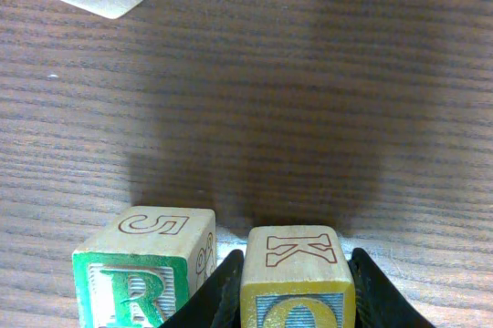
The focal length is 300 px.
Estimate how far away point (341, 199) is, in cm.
10.4
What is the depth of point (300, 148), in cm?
9.9
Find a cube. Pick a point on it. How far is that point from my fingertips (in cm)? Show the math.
Where the fingertips would meet: pixel (288, 269), depth ≈ 9.5 cm
Cube: pixel (298, 290), depth ≈ 7.2 cm
Forward = object depth - fingertip depth = 7.2 - 9.5 = -2.3 cm
Right of the fingertips ≈ 0.3 cm
Down from the fingertips ≈ -0.3 cm
Total distance = sqrt(forward^2 + right^2 + down^2) = sqrt((-2.3)^2 + 0.3^2 + (-0.3)^2) = 2.3 cm
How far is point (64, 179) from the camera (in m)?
0.101
